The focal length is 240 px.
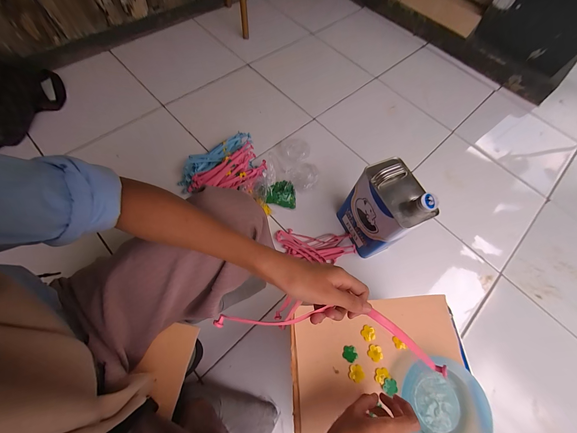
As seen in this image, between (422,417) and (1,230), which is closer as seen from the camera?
(1,230)

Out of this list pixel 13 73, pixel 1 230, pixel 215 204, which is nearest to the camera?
pixel 1 230

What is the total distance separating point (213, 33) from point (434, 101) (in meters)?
1.05

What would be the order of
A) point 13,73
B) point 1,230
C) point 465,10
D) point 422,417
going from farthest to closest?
1. point 465,10
2. point 13,73
3. point 422,417
4. point 1,230

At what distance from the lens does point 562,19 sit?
2.892ft

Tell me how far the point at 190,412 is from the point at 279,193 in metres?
0.53

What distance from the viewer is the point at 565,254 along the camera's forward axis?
29.54 inches

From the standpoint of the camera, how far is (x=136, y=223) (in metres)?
0.26

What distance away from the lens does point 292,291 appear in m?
0.24

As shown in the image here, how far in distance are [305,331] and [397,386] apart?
160mm

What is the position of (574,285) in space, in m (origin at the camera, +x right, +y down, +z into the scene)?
(0.848, 0.204, 0.719)

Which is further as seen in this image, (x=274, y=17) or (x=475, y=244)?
(x=274, y=17)

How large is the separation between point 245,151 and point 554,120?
1.32m

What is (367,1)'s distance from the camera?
47.09 inches

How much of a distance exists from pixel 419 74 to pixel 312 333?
3.771 ft

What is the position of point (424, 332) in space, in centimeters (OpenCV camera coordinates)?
(23.4, 19.9, 41.6)

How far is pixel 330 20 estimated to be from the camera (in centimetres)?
116.5

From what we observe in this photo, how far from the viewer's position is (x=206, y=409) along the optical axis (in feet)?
1.46

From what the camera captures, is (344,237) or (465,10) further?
(465,10)

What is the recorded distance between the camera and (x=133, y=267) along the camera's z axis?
1.067 feet

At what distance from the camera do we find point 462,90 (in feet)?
3.36

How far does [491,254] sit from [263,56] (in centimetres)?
112.1

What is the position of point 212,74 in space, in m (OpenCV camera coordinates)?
(-0.370, -0.692, 1.176)
